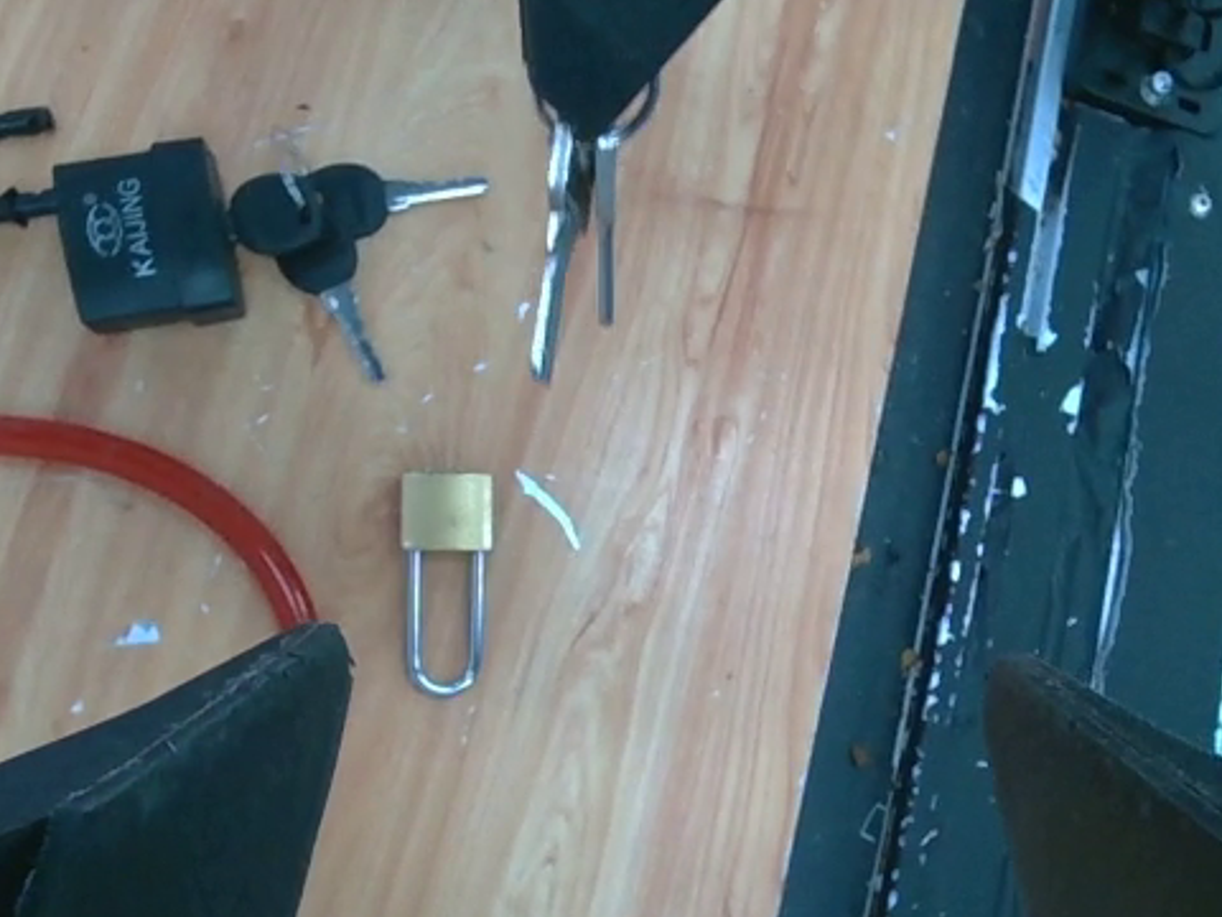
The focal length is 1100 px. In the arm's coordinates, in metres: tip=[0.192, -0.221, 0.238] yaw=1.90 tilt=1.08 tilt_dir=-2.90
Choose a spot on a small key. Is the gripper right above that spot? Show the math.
Small key: at (319, 263)
Spot straight below the gripper: (551, 715)
Error right in the picture ~ -0.085 m
Error up in the picture ~ 0.146 m
Picture right, in the arm's axes = (cos(yaw), sin(yaw)) = (cos(1.90), sin(1.90)) = (-0.323, 0.946)
Picture up, in the arm's axes = (-sin(yaw), cos(yaw)) = (-0.946, -0.323)
Move = error right * picture right + error up * picture up = -0.085 * (-0.323, 0.946) + 0.146 * (-0.946, -0.323) = (-0.111, -0.128) m
Target = tip + move = (0.192, -0.221) + (-0.111, -0.128) = (0.081, -0.349) m
Length of the move = sqrt((-0.111)**2 + (-0.128)**2) = 0.169 m
Lined up (within 0.02 m)? 0.169 >= 0.02, so no
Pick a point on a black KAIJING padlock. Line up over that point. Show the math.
Black KAIJING padlock: at (133, 205)
Spot straight below the gripper: (551, 715)
Error right in the picture ~ -0.139 m
Error up in the picture ~ 0.152 m
Picture right, in the arm's axes = (cos(yaw), sin(yaw)) = (cos(1.90), sin(1.90)) = (-0.323, 0.946)
Picture up, in the arm's axes = (-sin(yaw), cos(yaw)) = (-0.946, -0.323)
Move = error right * picture right + error up * picture up = -0.139 * (-0.323, 0.946) + 0.152 * (-0.946, -0.323) = (-0.099, -0.181) m
Target = tip + move = (0.192, -0.221) + (-0.099, -0.181) = (0.093, -0.402) m
Length of the move = sqrt((-0.099)**2 + (-0.181)**2) = 0.206 m
Already lined up (within 0.02 m)? 0.206 >= 0.02, so no
